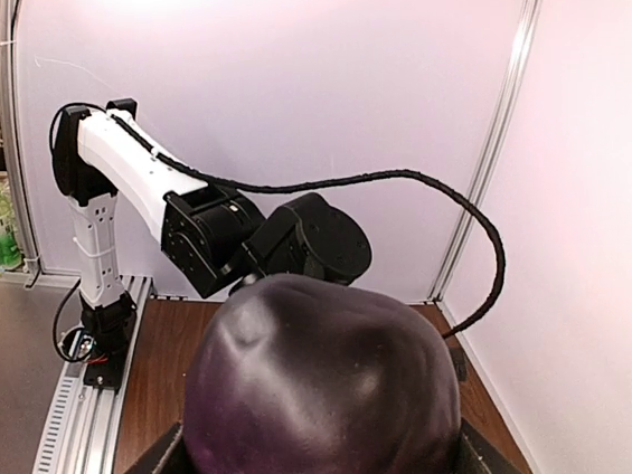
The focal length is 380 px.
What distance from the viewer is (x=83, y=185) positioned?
401 millimetres

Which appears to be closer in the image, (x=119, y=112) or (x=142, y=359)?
(x=119, y=112)

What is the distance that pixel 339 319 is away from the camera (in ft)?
0.247

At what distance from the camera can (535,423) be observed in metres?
0.583

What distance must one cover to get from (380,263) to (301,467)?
33.96 inches

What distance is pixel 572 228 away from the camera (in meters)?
0.566

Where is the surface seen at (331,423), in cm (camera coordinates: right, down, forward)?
(0.3, 3.3, 6.2)

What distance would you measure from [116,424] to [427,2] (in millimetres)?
915

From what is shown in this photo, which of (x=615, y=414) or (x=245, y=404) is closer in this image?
(x=245, y=404)

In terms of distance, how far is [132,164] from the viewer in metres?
0.321

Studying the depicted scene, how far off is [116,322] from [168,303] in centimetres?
20.0

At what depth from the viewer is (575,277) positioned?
0.550 metres

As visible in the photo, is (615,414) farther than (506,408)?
No

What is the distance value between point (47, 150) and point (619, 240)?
1.043m

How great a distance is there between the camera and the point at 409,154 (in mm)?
768

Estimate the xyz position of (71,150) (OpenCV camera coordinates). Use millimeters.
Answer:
(-275, -98, 359)

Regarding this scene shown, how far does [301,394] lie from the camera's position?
0.065 metres

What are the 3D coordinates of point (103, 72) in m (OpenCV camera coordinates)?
(-0.385, -0.300, 0.570)

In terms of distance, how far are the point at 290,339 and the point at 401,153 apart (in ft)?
2.427

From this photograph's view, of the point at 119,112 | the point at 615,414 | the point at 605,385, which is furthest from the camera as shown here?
the point at 605,385

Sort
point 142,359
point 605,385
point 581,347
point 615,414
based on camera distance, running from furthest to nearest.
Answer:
point 142,359
point 581,347
point 605,385
point 615,414

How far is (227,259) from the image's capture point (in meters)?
0.286
